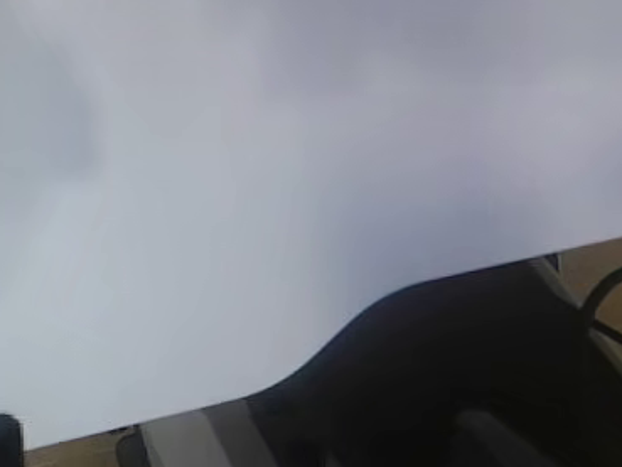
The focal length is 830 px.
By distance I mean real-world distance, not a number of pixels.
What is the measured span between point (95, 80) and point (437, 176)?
10.8cm

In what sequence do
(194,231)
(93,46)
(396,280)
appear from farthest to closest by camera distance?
(396,280), (194,231), (93,46)

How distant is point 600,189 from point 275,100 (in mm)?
113

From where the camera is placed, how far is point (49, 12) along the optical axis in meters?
0.219

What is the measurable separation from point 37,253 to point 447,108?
13.0 cm

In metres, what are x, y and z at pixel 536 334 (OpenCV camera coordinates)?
(0.134, 0.061, 0.513)

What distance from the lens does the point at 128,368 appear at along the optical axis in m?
0.249

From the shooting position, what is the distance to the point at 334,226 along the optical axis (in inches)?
10.14

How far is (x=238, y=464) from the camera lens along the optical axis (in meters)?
0.590

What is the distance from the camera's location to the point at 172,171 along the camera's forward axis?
0.783ft

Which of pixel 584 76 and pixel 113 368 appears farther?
pixel 584 76

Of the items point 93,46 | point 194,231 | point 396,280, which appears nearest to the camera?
point 93,46

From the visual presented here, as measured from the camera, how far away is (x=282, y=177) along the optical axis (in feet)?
0.817

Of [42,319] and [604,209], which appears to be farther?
[604,209]

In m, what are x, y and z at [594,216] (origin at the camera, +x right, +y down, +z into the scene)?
(0.091, -0.005, 0.283)

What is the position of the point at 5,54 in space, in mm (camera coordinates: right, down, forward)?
(-82, -48, 218)

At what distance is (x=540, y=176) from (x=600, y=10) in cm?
5.2

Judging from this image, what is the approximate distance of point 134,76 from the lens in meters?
0.229

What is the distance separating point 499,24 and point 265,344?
0.120 m

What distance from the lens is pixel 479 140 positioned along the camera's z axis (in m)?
0.265

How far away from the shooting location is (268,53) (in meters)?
0.239

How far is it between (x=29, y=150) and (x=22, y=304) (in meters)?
0.045

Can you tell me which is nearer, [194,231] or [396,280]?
[194,231]
